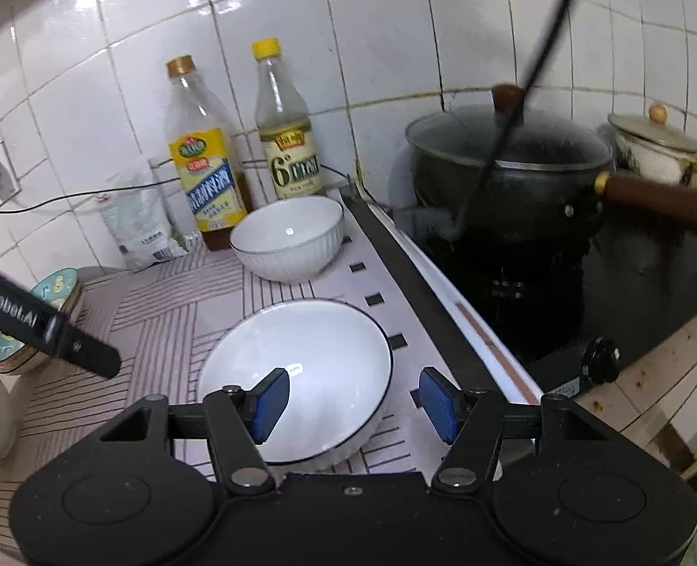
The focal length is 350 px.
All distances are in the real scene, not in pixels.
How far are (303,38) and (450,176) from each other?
0.290 meters

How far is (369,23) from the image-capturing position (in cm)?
40.5

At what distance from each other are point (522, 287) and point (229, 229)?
0.375 meters

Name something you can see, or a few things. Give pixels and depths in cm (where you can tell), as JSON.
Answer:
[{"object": "small enamel pot", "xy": [651, 144]}, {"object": "black lidded pot", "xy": [513, 171], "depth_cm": 29.1}]

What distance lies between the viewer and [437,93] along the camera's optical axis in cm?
49.3

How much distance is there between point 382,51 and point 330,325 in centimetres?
42.4

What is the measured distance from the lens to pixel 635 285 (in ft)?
1.105

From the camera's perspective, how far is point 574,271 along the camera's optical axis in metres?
0.373

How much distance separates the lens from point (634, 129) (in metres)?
0.441

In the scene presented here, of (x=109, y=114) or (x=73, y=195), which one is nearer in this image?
(x=109, y=114)

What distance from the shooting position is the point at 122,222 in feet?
1.368

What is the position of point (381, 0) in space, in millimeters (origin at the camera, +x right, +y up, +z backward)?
(45, 411, -384)

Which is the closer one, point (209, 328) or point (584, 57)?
point (209, 328)

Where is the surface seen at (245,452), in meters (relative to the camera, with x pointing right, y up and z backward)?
(-0.021, -0.034, -0.063)

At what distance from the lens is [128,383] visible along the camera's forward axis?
28.8 centimetres

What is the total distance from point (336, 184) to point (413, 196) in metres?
0.136

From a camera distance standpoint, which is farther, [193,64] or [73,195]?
[73,195]

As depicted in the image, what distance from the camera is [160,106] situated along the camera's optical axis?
0.396m
